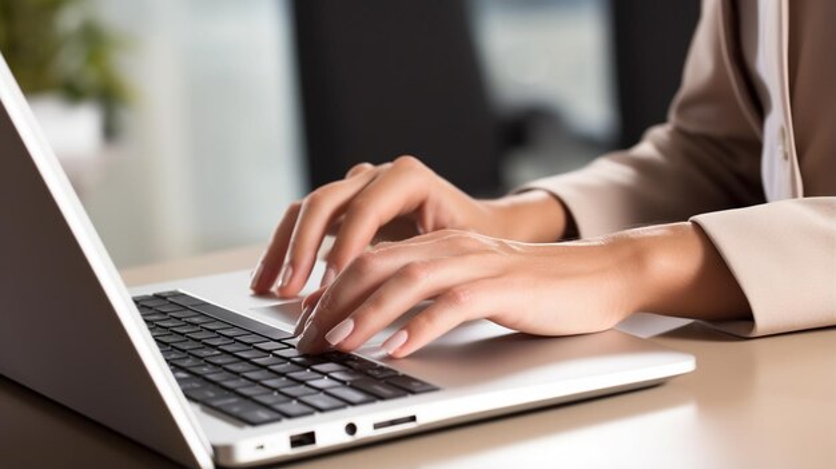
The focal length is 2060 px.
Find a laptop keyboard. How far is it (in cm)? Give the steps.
Location: (259, 364)
Edges: (142, 316), (433, 390)
Size in pixels = √((433 − 142)² + (390 − 316)²) = 300 px
Real size ≈ 19.0 cm
Distance from the camera = focal length × real size ÷ size in pixels = 2060 × 19.0 ÷ 300 = 130.5 cm
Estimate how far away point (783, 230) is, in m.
1.481
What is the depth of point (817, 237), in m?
1.485
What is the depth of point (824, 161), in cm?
177.5
